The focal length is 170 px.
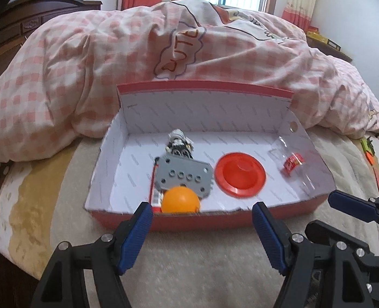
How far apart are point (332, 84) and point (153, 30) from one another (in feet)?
1.206

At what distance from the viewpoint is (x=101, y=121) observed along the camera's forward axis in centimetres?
24.6

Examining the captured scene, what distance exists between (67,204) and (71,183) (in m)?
0.036

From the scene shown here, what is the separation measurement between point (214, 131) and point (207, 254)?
0.627ft

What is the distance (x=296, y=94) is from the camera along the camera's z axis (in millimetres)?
224

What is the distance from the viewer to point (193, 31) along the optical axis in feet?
0.696

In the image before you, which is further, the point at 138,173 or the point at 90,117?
the point at 90,117

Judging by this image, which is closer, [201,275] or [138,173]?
[201,275]

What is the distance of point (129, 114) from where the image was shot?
0.792ft

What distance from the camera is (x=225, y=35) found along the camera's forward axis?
0.691 feet

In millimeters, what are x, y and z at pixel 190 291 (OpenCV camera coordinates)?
(-2, 131, 119)

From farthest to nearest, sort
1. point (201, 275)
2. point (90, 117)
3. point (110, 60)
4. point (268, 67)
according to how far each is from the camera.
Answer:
point (90, 117), point (268, 67), point (110, 60), point (201, 275)

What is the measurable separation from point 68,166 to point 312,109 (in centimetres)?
44.3

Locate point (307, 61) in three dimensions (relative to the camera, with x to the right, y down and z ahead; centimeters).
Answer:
(21.8, -18.0, 21.8)

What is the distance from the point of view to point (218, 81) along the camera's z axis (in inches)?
8.34

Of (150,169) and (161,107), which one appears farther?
(161,107)

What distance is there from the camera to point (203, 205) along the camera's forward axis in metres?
0.184

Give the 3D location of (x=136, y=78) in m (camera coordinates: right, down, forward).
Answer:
(-0.082, -0.116, 0.229)

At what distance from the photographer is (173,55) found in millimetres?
232

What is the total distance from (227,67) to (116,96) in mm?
173

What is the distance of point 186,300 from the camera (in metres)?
0.112

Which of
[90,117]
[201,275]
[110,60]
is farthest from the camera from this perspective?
[90,117]

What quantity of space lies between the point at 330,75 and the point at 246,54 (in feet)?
0.760
